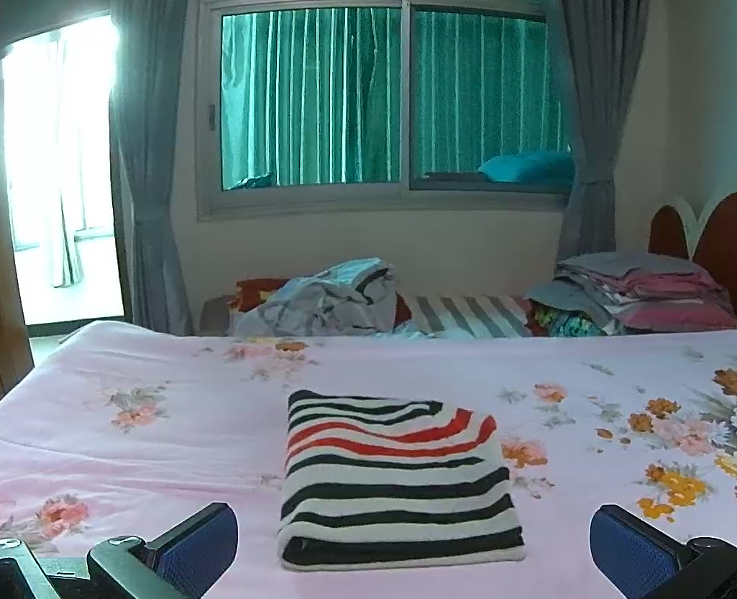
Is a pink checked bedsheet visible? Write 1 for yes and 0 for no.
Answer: 0
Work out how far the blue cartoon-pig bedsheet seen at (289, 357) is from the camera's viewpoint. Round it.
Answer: I can't spot any blue cartoon-pig bedsheet.
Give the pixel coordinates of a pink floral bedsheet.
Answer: (144, 458)
